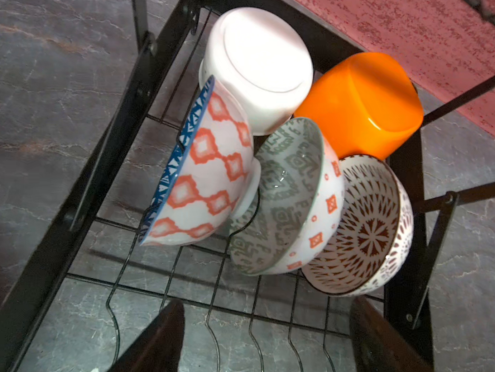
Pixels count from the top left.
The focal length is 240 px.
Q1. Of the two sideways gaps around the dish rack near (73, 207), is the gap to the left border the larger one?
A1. no

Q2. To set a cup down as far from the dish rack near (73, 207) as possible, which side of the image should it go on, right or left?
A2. right

